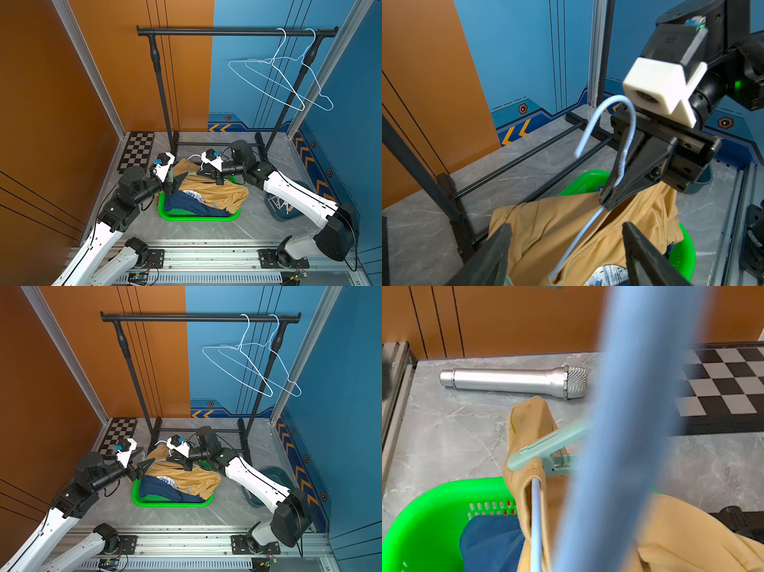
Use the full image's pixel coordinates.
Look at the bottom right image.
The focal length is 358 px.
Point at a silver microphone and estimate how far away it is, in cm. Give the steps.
Pixel: (516, 380)
Endpoints: (440, 382), (586, 382)
Size in the image = 586 − 440 = 146 px
Real size ≈ 23.3 cm
Distance = focal length × real size ÷ size in the image = 358 × 23.3 ÷ 146 = 57.1 cm
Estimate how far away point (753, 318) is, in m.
0.686
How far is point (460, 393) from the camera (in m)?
0.581
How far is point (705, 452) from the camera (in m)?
0.493
